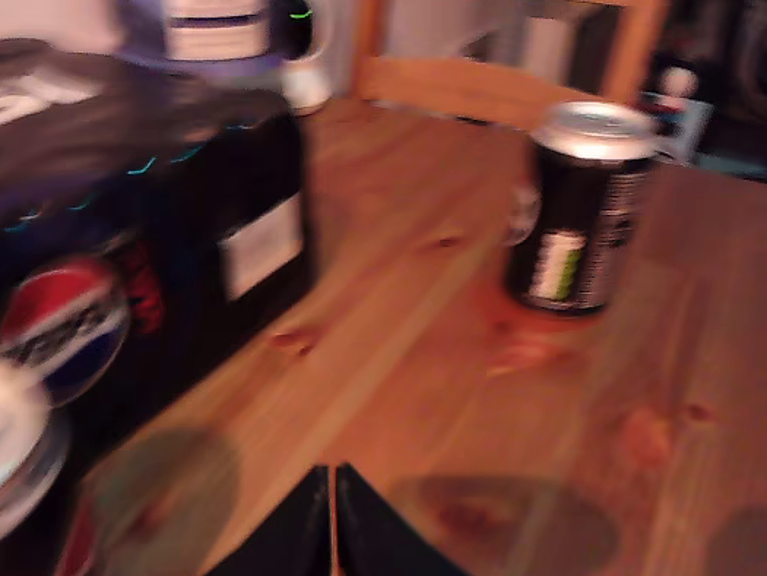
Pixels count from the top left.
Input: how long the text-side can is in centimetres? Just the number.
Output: 11.8
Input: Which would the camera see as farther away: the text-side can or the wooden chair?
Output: wooden chair
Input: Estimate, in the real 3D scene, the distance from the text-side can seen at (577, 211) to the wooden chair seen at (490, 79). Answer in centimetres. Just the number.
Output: 45.1
